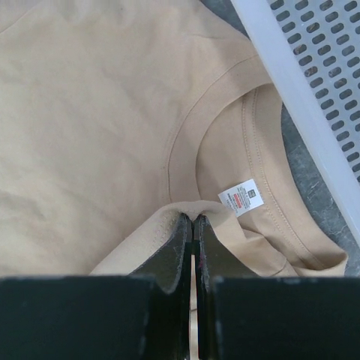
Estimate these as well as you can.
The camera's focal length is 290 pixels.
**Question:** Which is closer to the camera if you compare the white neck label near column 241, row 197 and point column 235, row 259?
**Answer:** point column 235, row 259

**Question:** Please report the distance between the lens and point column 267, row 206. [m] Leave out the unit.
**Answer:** 0.245

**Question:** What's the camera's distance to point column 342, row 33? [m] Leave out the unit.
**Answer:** 0.219

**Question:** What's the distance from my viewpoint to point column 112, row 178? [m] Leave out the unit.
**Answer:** 0.256

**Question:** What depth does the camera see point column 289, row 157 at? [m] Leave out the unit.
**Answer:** 0.241

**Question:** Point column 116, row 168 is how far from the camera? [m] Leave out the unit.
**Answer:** 0.255

